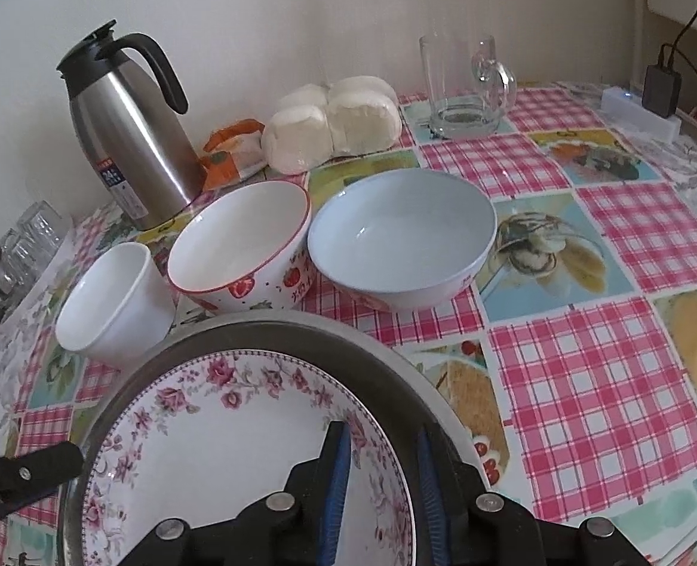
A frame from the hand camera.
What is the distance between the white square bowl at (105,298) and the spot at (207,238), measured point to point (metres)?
That's roughly 0.136 m.
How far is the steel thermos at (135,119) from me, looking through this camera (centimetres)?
Around 35.0 cm.
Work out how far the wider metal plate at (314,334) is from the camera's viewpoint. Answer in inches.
Depth: 6.8 in.
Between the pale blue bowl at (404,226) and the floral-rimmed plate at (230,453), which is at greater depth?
That would be the pale blue bowl.
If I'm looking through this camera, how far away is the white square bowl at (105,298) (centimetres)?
About 30.4 cm.
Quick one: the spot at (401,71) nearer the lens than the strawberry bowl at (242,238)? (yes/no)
no
